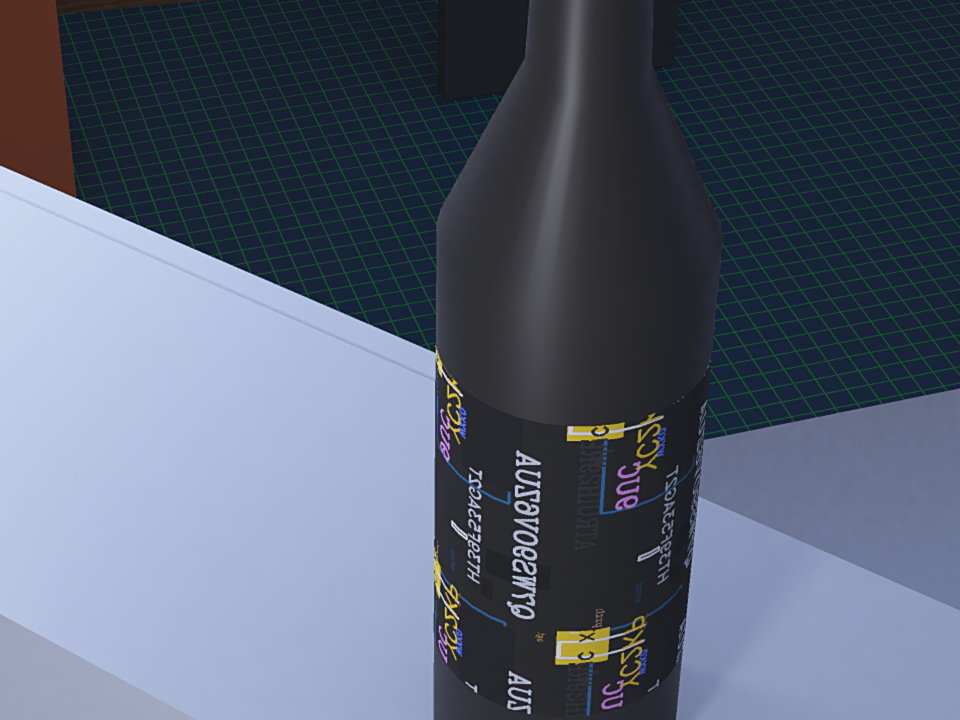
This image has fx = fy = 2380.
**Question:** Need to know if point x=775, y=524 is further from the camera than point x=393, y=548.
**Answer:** yes

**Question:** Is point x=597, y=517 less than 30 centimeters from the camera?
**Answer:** no

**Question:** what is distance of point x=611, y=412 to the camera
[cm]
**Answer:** 62.0 centimeters

